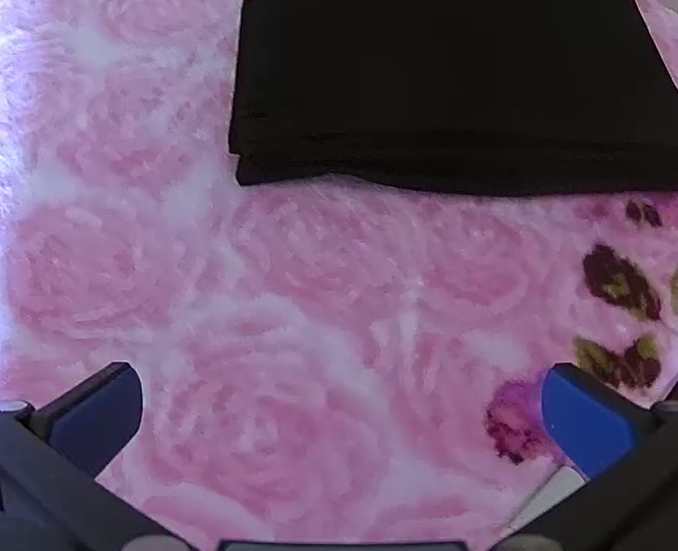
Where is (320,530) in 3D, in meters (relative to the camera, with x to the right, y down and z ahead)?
(-0.010, 0.133, 0.313)

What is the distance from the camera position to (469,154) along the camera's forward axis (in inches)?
15.47

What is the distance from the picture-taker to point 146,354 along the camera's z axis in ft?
1.17

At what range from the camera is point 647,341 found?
0.36 meters

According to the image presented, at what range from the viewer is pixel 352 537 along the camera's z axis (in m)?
0.31

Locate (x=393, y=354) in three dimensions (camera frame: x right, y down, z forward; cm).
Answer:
(3.1, 4.5, 36.0)

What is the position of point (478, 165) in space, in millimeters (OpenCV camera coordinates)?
(89, -70, 396)

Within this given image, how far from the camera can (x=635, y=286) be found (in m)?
0.38

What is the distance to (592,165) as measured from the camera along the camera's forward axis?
0.39 m

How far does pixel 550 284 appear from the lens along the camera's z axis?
1.252 feet

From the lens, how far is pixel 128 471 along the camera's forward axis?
32.4 centimetres

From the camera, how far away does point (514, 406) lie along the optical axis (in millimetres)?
345
